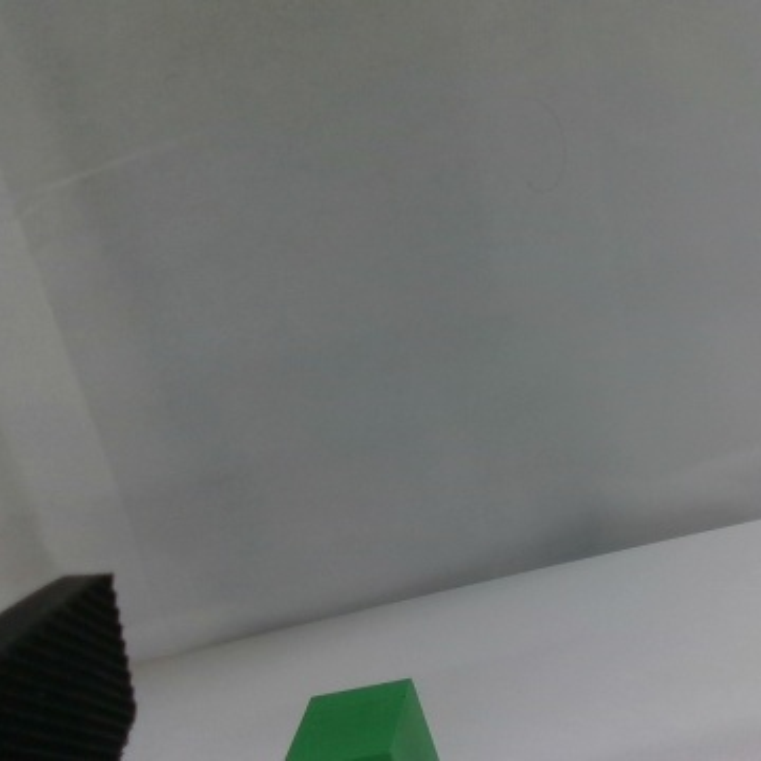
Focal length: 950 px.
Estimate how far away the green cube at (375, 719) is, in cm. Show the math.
Physical size ≈ 5.5 cm
Endpoints: (303, 719), (425, 719)
Apparent size = 425 - 303 = 122 px
Distance from the camera = focal length * physical size / apparent size = 950 * 5.5 / 122 = 42.8 cm
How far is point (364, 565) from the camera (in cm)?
62.4
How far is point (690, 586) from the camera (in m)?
0.54
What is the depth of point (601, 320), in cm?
58.3
